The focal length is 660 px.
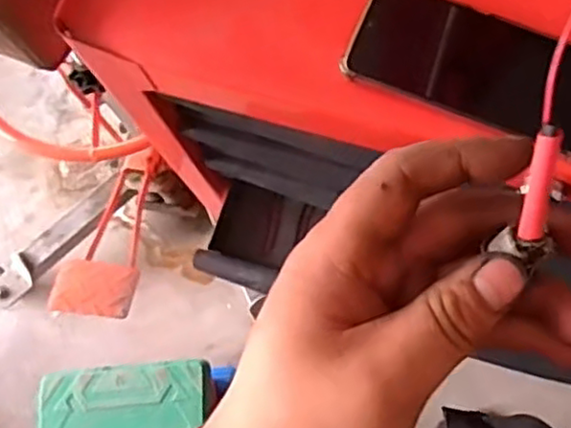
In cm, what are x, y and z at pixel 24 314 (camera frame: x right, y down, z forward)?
(-53.3, 20.8, 148.1)

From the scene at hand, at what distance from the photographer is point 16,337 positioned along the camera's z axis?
1.482 meters

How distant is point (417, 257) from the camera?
0.231 metres

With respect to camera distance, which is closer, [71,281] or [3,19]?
[3,19]

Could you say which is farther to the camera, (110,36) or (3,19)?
(3,19)

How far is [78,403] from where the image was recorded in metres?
1.244

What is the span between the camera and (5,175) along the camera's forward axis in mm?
1578

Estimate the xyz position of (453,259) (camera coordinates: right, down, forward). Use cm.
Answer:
(6.2, 1.7, 23.5)

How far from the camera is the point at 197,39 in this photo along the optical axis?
1.529ft

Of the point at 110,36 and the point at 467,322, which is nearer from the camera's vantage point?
the point at 467,322

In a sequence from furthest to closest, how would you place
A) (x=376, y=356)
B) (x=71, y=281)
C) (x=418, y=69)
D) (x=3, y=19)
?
(x=71, y=281)
(x=3, y=19)
(x=418, y=69)
(x=376, y=356)

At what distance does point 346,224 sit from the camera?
0.217 meters

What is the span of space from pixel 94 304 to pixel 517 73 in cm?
82.3

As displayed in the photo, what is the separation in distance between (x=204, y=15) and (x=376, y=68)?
13.2 cm

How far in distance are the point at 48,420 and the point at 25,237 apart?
46.1 cm

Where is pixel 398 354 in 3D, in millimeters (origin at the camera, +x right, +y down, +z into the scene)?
(35, 43, 201)

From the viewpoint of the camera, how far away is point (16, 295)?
56.14 inches

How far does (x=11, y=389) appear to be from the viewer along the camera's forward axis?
57.96 inches

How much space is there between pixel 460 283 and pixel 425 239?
0.085ft

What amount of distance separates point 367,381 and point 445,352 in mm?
27

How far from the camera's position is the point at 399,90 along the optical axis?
0.415 meters

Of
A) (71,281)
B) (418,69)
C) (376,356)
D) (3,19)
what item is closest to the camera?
(376,356)

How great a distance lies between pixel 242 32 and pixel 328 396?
0.325 metres
